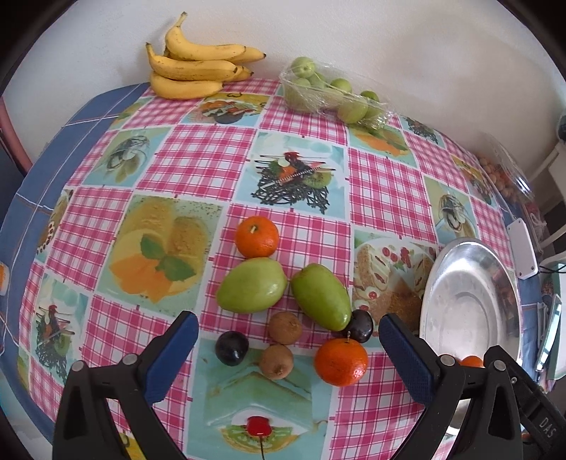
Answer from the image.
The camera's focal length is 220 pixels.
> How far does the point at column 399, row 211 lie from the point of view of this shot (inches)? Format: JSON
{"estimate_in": 9.3}
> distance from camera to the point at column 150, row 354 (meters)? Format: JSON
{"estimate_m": 0.065}
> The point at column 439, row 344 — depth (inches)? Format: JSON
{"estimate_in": 6.9}
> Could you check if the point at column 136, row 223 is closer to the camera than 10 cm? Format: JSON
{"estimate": false}
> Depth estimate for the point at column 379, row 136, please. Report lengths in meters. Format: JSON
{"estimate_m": 0.296}
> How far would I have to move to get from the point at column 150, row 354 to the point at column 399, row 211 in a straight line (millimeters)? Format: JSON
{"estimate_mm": 271}
